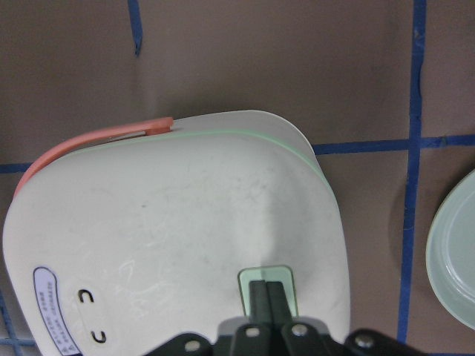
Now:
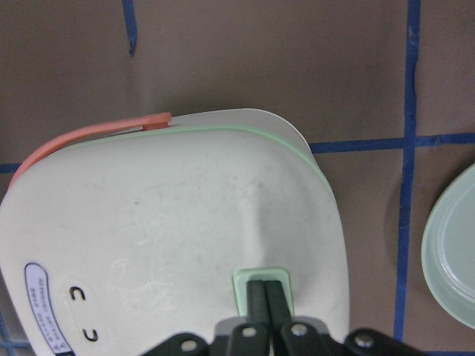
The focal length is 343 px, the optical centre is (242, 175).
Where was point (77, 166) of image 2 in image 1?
[85, 171]
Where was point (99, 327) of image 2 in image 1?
[107, 329]
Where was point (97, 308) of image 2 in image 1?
[105, 311]
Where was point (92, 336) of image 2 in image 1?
[100, 338]
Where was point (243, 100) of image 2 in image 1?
[247, 101]
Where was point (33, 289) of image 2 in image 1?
[41, 293]
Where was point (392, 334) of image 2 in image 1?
[395, 336]
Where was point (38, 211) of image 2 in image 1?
[47, 216]
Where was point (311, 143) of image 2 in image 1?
[315, 144]
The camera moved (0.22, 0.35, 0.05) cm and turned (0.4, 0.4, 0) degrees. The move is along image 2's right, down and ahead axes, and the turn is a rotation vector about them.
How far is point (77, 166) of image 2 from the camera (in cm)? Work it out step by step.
Match in image 1: (85, 171)
Lens distortion: small
Without the rotation = (85, 171) rotated by (-0.4, -0.4, 0) degrees = (82, 173)
Shift in y = 173 - 166 = 7 px, too small to triangulate
Depth by eye ~ 16.3 cm
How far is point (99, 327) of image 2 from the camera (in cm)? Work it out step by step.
Match in image 1: (107, 329)
Lens distortion: small
Without the rotation = (107, 329) rotated by (-0.4, -0.4, 0) degrees = (104, 332)
Shift in x = 104 - 99 = 5 px, too small to triangulate
Depth by eye ~ 17.8 cm
